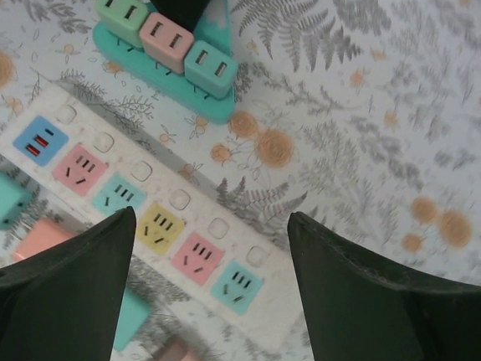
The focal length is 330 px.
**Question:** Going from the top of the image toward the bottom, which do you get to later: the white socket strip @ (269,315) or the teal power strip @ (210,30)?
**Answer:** The white socket strip

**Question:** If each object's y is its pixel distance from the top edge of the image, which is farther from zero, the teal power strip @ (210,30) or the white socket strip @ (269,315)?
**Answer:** The white socket strip

